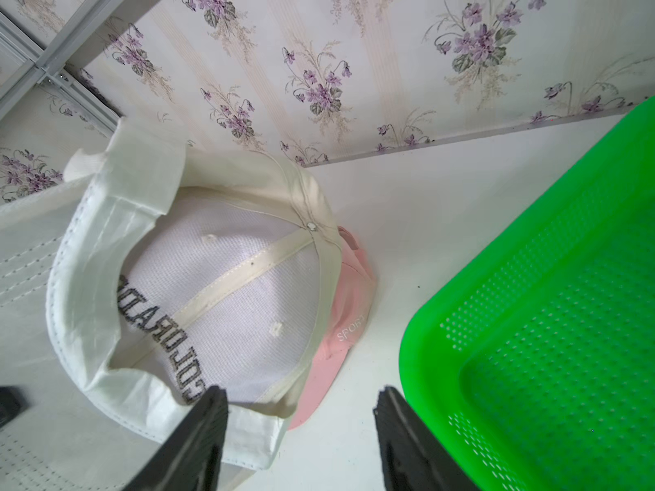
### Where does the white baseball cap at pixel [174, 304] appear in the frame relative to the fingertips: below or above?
above

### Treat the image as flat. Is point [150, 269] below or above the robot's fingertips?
above

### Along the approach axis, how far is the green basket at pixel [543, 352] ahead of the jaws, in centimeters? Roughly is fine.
14 cm

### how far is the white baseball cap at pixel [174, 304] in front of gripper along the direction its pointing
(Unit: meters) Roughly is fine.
0.06 m

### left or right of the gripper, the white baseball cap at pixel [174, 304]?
left

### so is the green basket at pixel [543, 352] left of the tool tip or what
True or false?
false

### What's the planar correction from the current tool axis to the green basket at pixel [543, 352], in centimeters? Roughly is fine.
right 24 cm, down 12 cm

